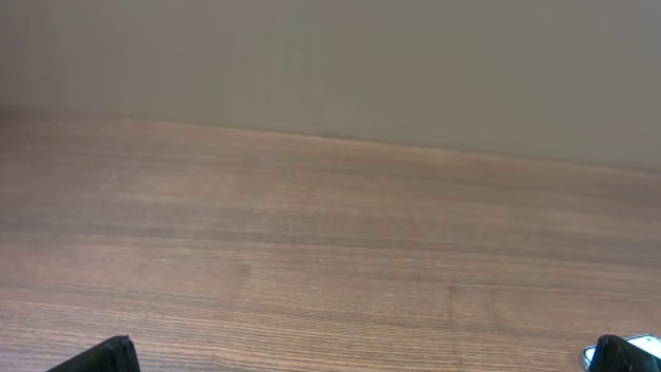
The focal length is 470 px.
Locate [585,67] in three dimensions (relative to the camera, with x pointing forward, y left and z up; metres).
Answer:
(0.555, -0.319, 0.148)

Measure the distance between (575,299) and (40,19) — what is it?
66.7cm

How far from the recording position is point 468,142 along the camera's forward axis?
61.7 centimetres

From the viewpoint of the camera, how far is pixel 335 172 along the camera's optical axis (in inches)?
21.38

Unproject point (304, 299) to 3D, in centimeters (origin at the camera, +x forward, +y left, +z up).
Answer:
(35.6, 1.9, -8.7)

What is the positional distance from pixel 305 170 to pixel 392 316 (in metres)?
0.239

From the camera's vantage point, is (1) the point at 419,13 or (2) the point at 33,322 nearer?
(2) the point at 33,322

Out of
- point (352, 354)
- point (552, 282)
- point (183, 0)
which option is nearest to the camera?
point (352, 354)

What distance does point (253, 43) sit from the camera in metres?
0.581

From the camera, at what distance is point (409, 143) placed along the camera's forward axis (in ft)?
2.054

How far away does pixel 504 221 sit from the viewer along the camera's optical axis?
0.470 metres

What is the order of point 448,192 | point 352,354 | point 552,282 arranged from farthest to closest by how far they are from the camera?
point 448,192
point 552,282
point 352,354

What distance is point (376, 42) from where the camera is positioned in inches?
22.28

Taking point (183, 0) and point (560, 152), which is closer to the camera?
point (183, 0)

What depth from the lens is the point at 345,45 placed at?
571 mm

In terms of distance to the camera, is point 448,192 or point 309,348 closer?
point 309,348

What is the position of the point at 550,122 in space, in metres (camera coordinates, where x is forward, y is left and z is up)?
(0.593, -0.291, 0.084)

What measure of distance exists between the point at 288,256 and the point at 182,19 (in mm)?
343

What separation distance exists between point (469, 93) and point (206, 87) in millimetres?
339

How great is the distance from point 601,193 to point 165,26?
0.569 m

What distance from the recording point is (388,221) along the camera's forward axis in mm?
458

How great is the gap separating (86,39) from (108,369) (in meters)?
0.612

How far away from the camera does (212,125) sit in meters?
0.637
